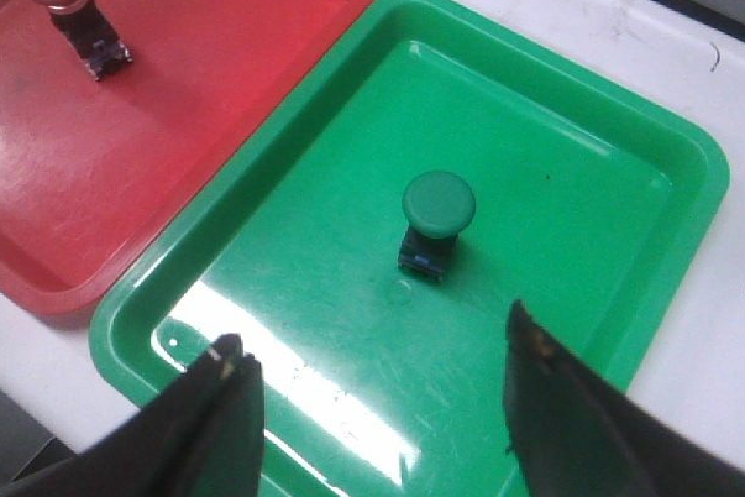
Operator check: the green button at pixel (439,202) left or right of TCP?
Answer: right
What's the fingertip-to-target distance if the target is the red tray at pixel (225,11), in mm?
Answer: 401
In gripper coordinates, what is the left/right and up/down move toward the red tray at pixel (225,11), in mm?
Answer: left by 113, then up by 47
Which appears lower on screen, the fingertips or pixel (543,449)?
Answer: pixel (543,449)
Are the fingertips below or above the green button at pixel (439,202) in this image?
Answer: below
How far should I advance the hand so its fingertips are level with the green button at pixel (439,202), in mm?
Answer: 197
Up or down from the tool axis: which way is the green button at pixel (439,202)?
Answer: down
